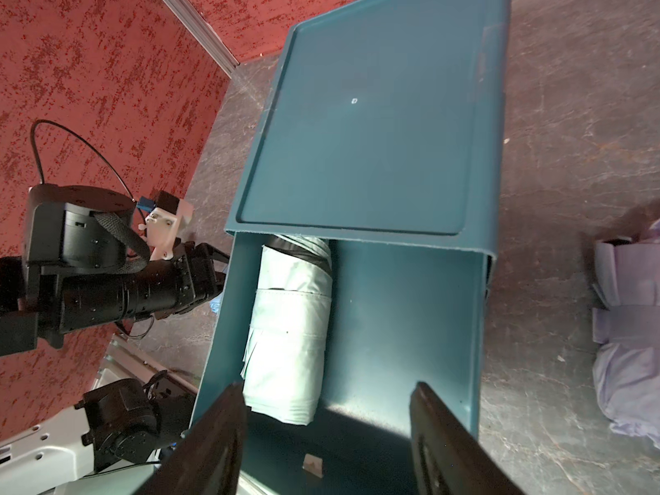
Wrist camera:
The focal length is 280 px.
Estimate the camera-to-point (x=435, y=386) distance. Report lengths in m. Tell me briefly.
0.19m, roughly.
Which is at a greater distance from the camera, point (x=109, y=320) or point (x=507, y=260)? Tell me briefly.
Point (x=507, y=260) lies farther out.
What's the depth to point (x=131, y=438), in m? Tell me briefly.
That's 0.33m.
